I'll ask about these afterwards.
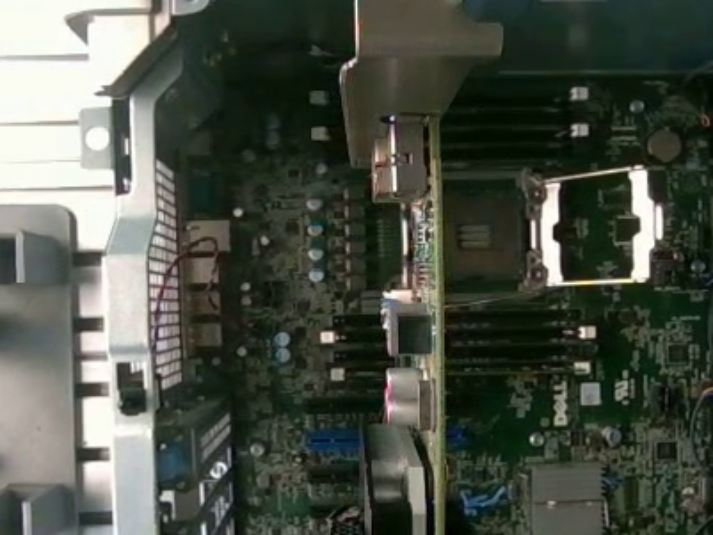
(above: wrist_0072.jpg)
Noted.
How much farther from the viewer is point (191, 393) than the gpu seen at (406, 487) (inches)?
9.5 in.
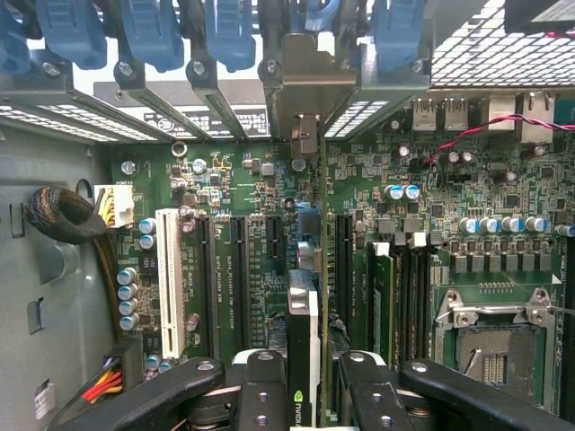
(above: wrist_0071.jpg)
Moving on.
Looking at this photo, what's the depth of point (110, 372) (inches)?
7.4 in.
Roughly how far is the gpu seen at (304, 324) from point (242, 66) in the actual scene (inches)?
3.5 in.
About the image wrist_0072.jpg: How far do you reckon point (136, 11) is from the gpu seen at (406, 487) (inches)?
8.3 in.
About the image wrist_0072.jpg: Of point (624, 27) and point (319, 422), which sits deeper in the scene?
Point (319, 422).
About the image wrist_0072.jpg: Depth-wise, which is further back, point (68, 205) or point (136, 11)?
Point (68, 205).
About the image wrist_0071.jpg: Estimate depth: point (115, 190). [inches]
7.4 in.
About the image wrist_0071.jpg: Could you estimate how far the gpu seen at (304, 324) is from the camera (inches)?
5.1 in.
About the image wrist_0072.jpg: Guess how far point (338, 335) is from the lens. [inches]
15.7 in.
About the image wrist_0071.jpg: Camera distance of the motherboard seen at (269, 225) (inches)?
8.2 in.
